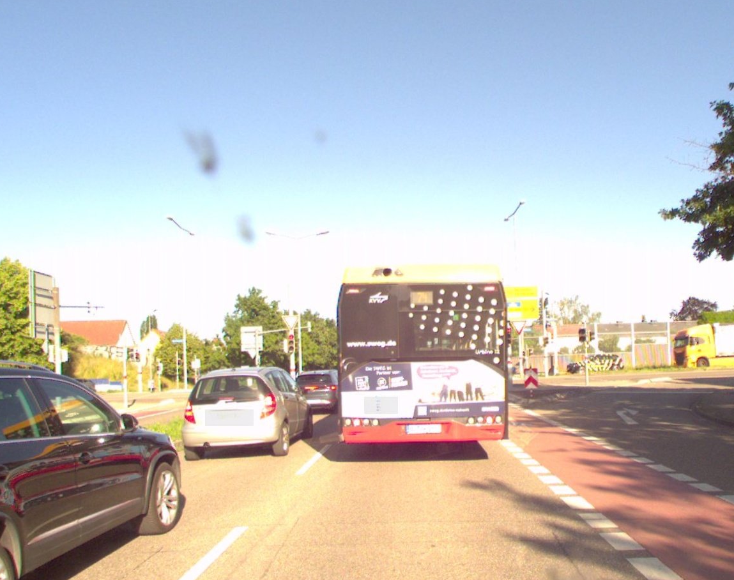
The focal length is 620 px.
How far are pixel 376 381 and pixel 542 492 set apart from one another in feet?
10.2

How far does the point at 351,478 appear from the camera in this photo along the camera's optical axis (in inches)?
322

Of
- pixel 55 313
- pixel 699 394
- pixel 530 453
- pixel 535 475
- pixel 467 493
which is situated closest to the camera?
pixel 467 493

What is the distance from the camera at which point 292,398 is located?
457 inches

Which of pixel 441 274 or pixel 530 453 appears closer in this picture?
pixel 441 274

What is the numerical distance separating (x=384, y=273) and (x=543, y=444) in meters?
4.43

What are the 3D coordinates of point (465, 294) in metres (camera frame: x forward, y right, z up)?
(9.14, 1.50, -0.07)

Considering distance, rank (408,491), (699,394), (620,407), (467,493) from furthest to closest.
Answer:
1. (699,394)
2. (620,407)
3. (408,491)
4. (467,493)

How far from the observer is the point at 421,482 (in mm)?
7601

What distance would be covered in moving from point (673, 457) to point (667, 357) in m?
59.8

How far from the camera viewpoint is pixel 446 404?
29.5 ft

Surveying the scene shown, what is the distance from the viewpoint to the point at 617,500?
6286 mm

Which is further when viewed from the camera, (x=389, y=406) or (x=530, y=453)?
(x=530, y=453)

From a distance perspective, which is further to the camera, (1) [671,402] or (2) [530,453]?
(1) [671,402]

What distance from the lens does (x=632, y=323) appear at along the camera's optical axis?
62.9 m

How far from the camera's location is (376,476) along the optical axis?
8154 millimetres

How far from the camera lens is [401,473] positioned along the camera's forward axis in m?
8.33

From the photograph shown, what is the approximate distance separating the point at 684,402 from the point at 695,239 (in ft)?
26.2

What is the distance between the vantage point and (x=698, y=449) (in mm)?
9945

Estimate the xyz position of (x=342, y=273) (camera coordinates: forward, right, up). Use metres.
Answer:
(9.41, -0.31, 0.22)

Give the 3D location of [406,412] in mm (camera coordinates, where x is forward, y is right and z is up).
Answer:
(9026, 625, -1799)

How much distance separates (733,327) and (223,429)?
178 feet

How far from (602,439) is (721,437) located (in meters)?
2.33
